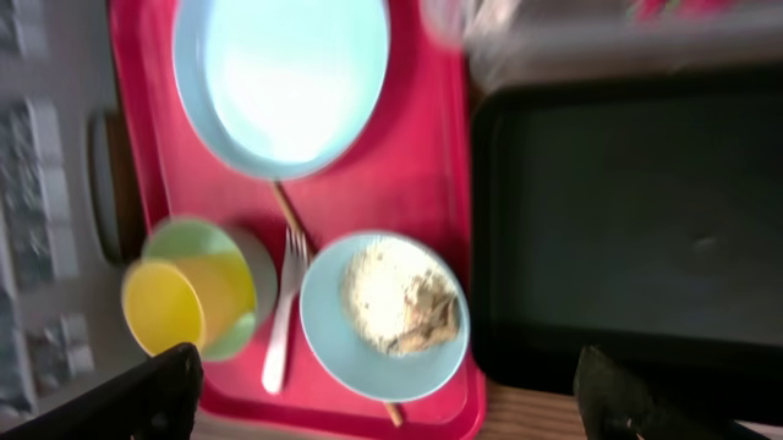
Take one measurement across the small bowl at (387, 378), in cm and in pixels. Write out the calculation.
Actual span ≈ 12.2 cm
Opposite edges: (384, 232), (384, 401)
Span in pixels = 401 − 232 = 169 px
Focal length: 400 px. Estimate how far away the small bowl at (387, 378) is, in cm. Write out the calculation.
Distance from the camera = focal length × actual span ÷ span in pixels = 400 × 12.2 ÷ 169 = 28.9 cm
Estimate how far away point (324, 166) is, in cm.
29.3
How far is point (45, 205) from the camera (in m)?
0.334
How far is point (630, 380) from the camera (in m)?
0.074
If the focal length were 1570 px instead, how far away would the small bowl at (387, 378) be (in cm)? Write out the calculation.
Distance from the camera = focal length × actual span ÷ span in pixels = 1570 × 12.2 ÷ 169 = 113.3 cm
